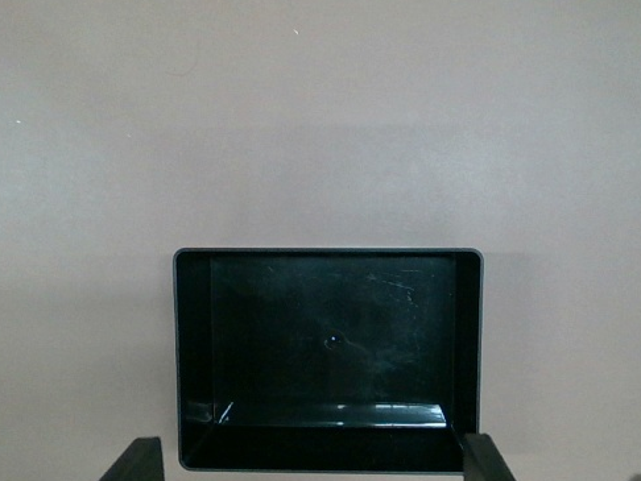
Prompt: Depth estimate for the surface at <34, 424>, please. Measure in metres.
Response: 0.666m

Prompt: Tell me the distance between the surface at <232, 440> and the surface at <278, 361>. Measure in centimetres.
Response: 10.6cm

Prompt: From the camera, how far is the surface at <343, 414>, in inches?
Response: 24.7in

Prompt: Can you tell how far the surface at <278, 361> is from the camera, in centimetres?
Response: 63.4cm

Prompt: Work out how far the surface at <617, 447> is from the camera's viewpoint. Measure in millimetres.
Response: 601mm

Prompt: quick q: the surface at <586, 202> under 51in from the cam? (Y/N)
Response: Y

